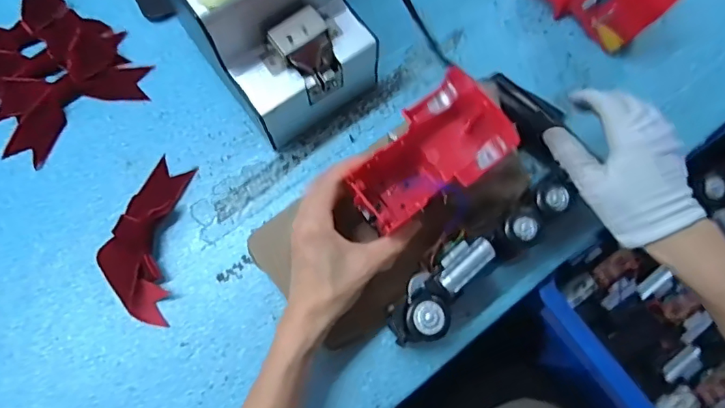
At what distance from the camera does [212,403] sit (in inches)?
16.40

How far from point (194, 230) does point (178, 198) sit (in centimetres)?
3.5

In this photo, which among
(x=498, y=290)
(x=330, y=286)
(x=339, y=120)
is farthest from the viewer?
(x=339, y=120)

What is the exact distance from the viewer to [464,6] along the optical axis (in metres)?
0.526

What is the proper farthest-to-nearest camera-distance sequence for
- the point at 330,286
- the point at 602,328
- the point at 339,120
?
the point at 602,328
the point at 339,120
the point at 330,286

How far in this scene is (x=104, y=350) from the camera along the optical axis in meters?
0.428

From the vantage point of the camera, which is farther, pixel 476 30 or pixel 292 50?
pixel 476 30

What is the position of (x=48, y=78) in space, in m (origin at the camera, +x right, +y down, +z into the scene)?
(-0.321, -0.128, 0.493)

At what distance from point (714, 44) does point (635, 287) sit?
281mm

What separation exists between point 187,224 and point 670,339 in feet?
1.780

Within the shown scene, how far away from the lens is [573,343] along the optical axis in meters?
0.455

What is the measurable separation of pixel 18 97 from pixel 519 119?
0.498 metres

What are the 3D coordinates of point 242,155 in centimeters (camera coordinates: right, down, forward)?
(-11.9, -4.9, 48.1)

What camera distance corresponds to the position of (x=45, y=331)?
1.413 ft

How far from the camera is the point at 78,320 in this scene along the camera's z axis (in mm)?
434

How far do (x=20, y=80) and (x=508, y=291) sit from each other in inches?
20.64

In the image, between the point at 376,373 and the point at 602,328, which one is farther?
the point at 602,328

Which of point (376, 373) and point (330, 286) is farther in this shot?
point (376, 373)

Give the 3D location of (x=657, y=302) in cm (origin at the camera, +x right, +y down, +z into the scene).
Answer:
(32.5, 10.9, 53.1)

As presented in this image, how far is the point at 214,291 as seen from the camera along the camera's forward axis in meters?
0.443

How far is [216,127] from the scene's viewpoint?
0.489 metres

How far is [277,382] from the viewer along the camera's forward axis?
1.149 ft

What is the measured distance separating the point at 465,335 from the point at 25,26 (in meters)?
0.541
